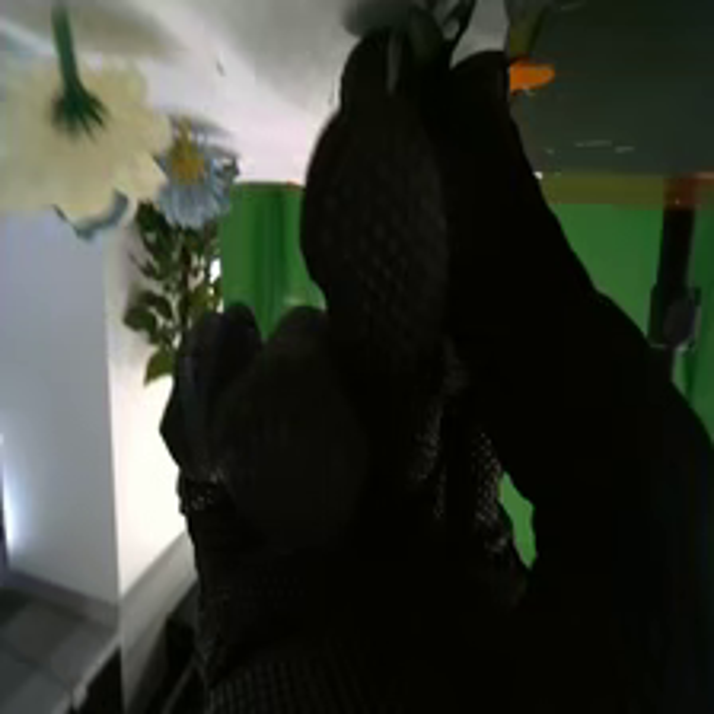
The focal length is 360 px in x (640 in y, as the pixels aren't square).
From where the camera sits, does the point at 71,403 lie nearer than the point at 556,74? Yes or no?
No
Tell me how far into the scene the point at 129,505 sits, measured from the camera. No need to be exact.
9 feet from the camera.
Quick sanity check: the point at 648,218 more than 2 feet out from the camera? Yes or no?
Yes
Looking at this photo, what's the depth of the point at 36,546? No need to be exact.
The depth is 9 feet.
